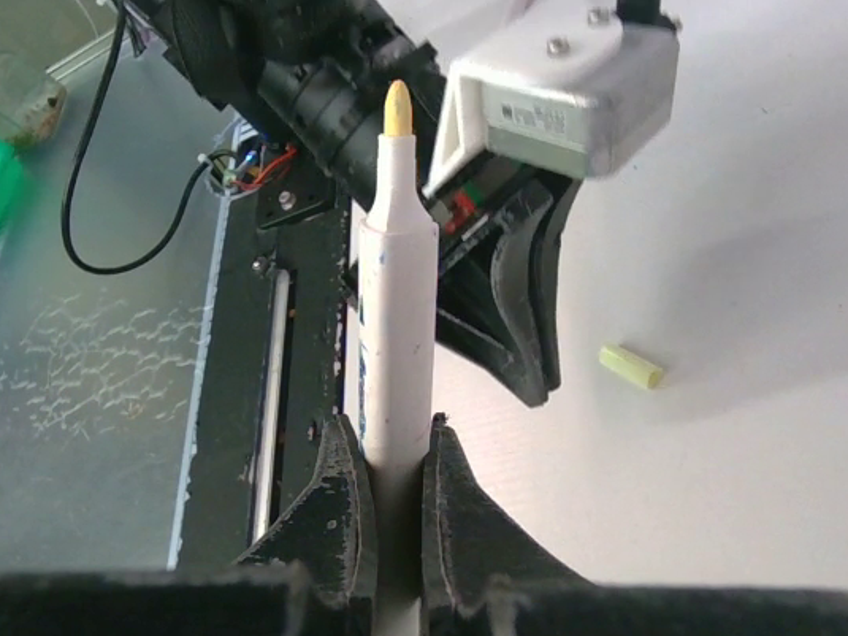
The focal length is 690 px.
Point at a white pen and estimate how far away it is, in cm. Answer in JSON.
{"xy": [397, 246], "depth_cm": 10.3}
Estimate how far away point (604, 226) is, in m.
0.392
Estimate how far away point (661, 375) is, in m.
0.340
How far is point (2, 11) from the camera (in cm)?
88.1
